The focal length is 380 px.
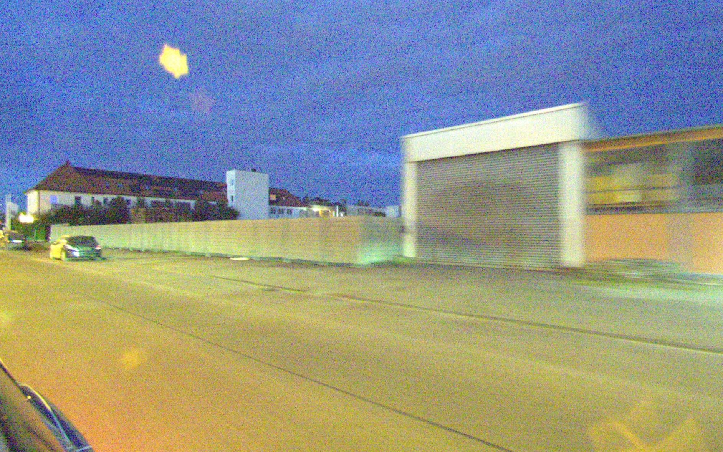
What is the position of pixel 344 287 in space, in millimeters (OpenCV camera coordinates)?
(-488, 1790, 11390)

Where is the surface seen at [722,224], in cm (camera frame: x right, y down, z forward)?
(994, -3, 1068)

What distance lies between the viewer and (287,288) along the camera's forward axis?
11.7 metres

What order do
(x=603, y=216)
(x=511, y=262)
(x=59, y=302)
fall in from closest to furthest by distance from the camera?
1. (x=59, y=302)
2. (x=603, y=216)
3. (x=511, y=262)

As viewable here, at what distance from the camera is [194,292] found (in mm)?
11215

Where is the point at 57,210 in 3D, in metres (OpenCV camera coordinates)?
(-45.33, -2.22, 56.42)

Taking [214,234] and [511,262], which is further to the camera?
[214,234]

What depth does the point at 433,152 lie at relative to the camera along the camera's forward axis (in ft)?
53.9

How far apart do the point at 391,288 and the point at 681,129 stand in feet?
31.2

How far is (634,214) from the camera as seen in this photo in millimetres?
11992

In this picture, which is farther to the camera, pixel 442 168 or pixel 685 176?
pixel 442 168

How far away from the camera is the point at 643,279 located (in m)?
11.2

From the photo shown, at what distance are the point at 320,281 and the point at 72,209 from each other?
64.3m

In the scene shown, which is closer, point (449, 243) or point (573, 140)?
point (573, 140)

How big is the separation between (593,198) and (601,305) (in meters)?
5.80

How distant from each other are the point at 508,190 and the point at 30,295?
15.1 m

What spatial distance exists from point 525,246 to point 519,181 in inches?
92.3

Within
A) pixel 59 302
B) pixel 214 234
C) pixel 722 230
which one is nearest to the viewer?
pixel 59 302

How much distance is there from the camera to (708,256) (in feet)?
35.6

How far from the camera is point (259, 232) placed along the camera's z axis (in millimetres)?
19556

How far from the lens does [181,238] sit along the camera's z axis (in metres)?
25.3

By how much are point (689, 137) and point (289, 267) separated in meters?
15.3

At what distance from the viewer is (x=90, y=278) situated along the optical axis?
13973 millimetres
